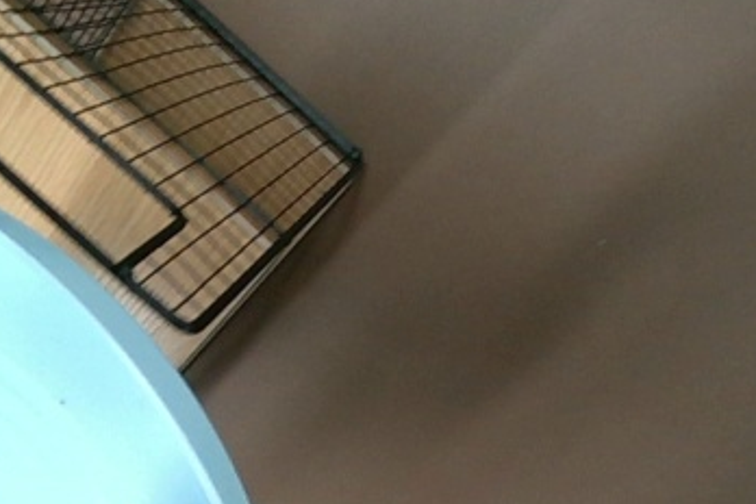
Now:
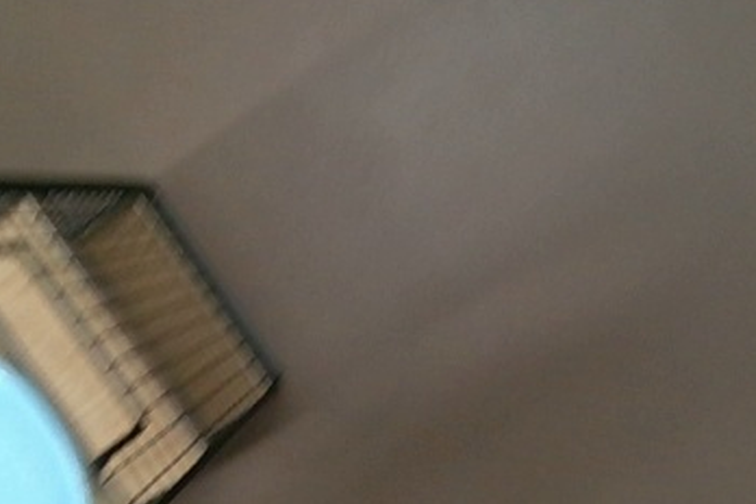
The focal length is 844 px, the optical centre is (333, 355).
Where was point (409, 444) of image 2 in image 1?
[526, 195]
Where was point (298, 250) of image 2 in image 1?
out of view
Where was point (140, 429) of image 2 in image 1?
[187, 227]
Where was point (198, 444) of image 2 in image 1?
[267, 236]
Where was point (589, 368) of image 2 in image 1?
[734, 45]
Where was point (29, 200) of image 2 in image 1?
out of view
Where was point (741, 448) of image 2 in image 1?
out of view
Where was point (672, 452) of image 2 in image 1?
out of view
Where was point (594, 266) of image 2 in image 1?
out of view
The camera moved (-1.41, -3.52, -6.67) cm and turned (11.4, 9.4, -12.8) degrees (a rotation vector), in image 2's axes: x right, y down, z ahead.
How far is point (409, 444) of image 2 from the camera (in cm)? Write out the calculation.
Match in image 1: (526, 195)
Lens distortion: small
Without the rotation = (526, 195) rotated by (-11.4, -9.4, 12.8) degrees = (394, 395)
Disparity in y = 395 - 444 = -49 px
Pixels from centre = 395 - 355 = 40 px
Depth = (focal length * move down - pixels from centre * move ahead) / disparity = (844 * (-3.52) - 40 * (-6.67)) / (-49) = (-2970.88 - (-266.8)) / (-49) = -2704.08 / (-49) = 55.2 cm
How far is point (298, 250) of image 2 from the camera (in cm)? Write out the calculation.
Match in image 1: out of view, so can't triangulate
Estimated depth ~ 53.7 cm
